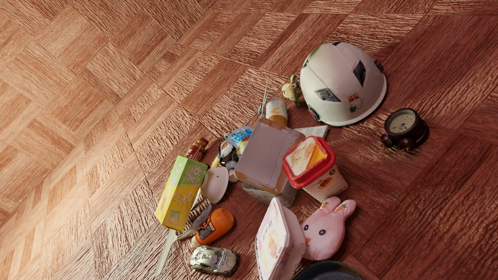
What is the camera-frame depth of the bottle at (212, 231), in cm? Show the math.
Opposite edges: (191, 248), (231, 212)
Actual size across the line of sight ≈ 14.9 cm
Apparent size = √((231 − 191)² + (248 − 212)²) = 54 px
Focal length ≈ 360 px
Distance from the camera = focal length × actual size / apparent size = 360 × 14.9 / 54 = 99.3 cm
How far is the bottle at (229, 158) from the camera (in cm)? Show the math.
Opposite edges: (228, 142), (229, 181)
Actual size across the line of sight ≈ 12.6 cm
Apparent size = √((229 − 228)² + (181 − 142)²) = 39 px
Distance from the camera = focal length × actual size / apparent size = 360 × 12.6 / 39 = 116.3 cm
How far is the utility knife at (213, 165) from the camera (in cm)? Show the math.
Opposite edges: (219, 153), (193, 207)
Actual size across the line of sight ≈ 19.8 cm
Apparent size = √((219 − 193)² + (207 − 153)²) = 60 px
Distance from the camera = focal length × actual size / apparent size = 360 × 19.8 / 60 = 118.8 cm
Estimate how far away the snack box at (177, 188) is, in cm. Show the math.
Opposite edges: (193, 159), (166, 226)
Actual size across the line of sight ≈ 22.3 cm
Apparent size = √((193 − 166)² + (226 − 159)²) = 72 px
Distance from the camera = focal length × actual size / apparent size = 360 × 22.3 / 72 = 111.5 cm
